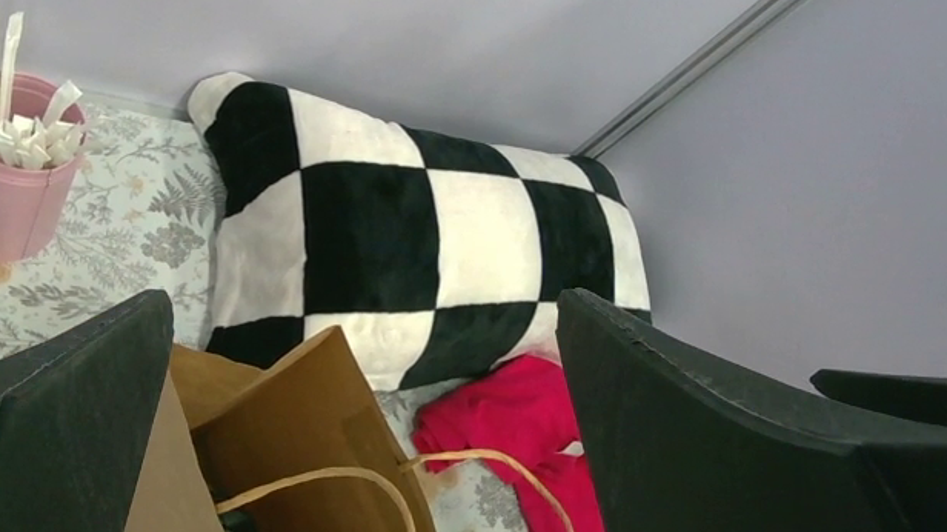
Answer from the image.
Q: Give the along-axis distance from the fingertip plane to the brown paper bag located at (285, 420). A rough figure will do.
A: 9 cm or so.
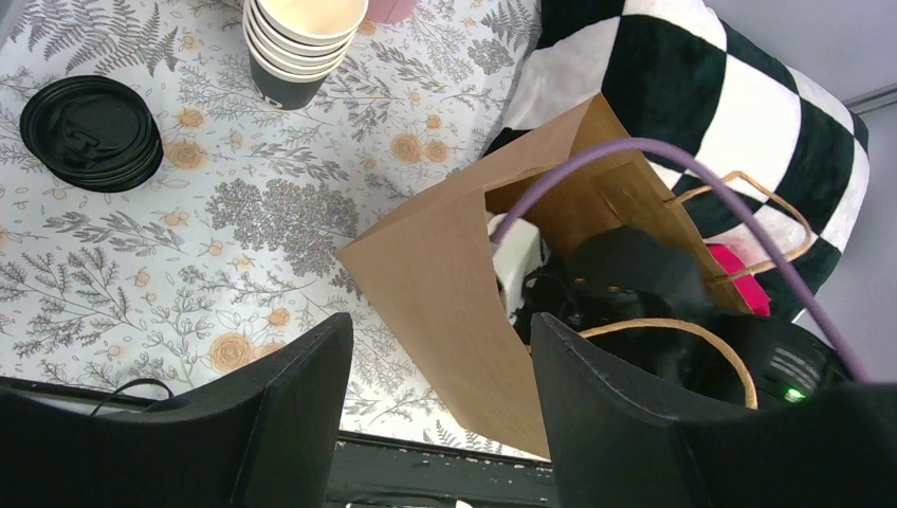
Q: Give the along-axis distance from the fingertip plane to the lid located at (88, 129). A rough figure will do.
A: 25 cm or so.
